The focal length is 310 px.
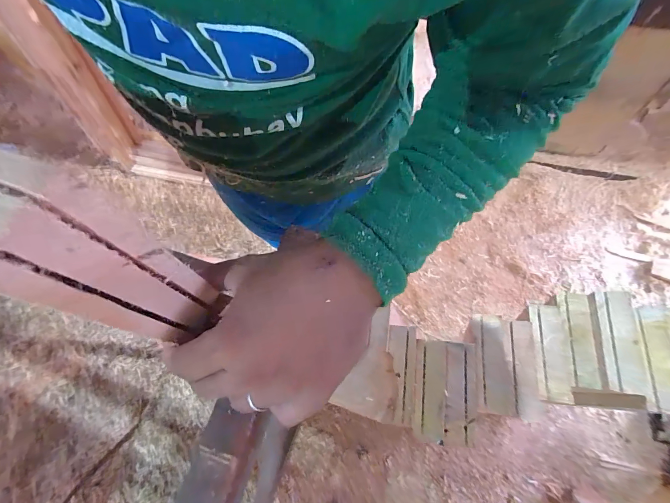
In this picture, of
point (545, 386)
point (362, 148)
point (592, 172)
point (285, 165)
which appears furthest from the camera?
point (592, 172)

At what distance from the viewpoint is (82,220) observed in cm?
12.4

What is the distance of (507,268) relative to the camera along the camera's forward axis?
1.260 metres

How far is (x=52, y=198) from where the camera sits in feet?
0.366

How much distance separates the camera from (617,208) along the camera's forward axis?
132.4cm

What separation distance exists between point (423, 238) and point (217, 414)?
31.2 centimetres

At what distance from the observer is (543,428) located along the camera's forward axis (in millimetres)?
1063

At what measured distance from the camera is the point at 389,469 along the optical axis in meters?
1.009

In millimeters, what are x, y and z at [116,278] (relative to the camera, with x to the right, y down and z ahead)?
(-105, 13, 149)

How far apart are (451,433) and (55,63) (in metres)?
1.654

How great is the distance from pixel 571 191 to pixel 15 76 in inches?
112.57

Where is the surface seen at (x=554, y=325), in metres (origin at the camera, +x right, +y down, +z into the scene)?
(0.374, 0.126, 0.527)

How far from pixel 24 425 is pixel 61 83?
3.906ft

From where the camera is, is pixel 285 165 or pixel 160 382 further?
pixel 160 382

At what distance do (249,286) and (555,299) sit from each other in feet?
1.856

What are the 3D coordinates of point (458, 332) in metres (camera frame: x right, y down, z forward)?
(0.456, 0.300, 1.151)

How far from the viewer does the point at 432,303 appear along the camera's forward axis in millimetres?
1235

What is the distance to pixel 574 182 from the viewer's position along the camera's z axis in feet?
4.160

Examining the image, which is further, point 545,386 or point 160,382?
point 160,382

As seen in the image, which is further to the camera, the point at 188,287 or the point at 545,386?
the point at 545,386

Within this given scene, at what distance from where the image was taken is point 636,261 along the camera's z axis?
4.124 ft

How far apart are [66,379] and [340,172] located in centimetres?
130.5

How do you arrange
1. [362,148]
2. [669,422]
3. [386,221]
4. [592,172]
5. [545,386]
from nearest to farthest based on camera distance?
[386,221] → [362,148] → [545,386] → [669,422] → [592,172]
